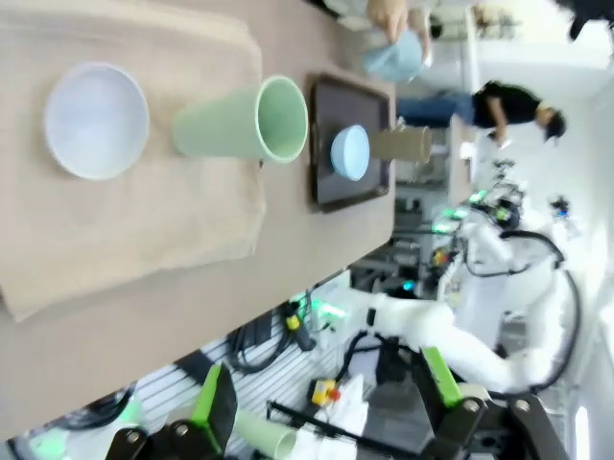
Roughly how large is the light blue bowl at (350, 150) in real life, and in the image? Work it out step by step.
Real span ≈ 11.1 cm
Edge pixels: (350, 126), (350, 179)
Span in the image = 179 - 126 = 53 px
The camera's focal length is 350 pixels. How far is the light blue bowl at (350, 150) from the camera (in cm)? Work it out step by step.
Distance = focal length * real span / span in the image = 350 * 11.1 / 53 = 73.3 cm
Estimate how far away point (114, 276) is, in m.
0.373
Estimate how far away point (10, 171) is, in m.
0.253
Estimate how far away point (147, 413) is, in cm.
61.7
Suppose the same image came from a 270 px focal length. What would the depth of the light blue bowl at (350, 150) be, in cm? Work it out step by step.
Distance = focal length * real span / span in the image = 270 * 11.1 / 53 = 56.5 cm
